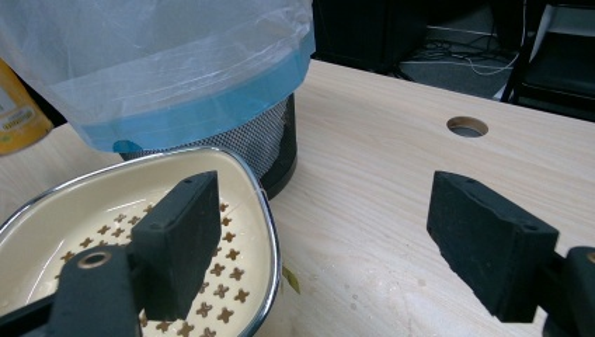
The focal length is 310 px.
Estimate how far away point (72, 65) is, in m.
0.178
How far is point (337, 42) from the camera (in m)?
1.837
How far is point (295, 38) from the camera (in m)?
0.214
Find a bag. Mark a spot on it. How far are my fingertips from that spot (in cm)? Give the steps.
Where the fingertips would meet: at (321, 186), depth ≈ 11.2 cm
Bag: at (157, 72), depth ≈ 17.2 cm
Forward = object depth − fingertip depth = 17.2 − 11.2 = 6.0 cm
Right of the fingertips ≈ -8.8 cm
Down from the fingertips ≈ -6.1 cm
Total distance = √(forward² + right² + down²) = √(6.0² + (-8.8)² + (-6.1)²) = 12.3 cm
